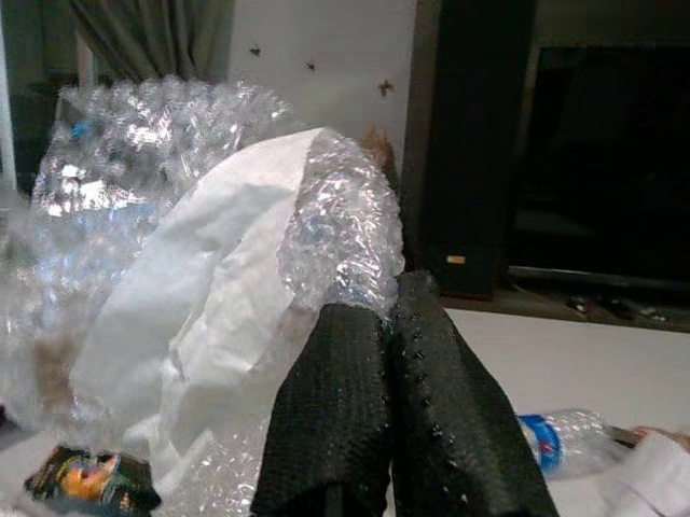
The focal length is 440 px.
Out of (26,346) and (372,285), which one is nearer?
(372,285)

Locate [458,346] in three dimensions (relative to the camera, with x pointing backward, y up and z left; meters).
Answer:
(-0.070, -0.015, -0.018)

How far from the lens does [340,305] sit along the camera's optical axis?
83 millimetres

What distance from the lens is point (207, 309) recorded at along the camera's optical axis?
114 millimetres

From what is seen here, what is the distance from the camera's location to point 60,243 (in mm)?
126

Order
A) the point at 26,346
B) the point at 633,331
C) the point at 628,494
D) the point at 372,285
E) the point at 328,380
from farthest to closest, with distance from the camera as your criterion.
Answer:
the point at 633,331 > the point at 628,494 > the point at 26,346 > the point at 372,285 > the point at 328,380

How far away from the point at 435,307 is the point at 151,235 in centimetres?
8.3

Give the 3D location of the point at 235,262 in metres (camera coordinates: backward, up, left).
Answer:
(-0.114, -0.003, 0.029)

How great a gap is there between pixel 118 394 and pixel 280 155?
81mm

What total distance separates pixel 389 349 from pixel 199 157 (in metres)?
0.086

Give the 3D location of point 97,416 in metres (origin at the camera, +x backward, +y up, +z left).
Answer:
(-0.123, -0.047, 0.071)

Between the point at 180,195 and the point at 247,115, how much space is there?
1.32 inches

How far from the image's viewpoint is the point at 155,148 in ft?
0.421

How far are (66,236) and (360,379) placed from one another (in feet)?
0.355

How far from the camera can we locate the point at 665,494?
32.5 cm

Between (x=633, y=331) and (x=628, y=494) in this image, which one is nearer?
(x=628, y=494)

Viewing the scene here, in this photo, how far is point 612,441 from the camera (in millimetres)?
447

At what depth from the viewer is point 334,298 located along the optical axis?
9.2 centimetres

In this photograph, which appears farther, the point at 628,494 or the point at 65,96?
the point at 628,494

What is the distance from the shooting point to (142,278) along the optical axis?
117mm

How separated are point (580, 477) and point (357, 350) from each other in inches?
17.07

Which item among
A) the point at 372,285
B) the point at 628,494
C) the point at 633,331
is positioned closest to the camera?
the point at 372,285

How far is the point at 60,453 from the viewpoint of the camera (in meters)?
0.314
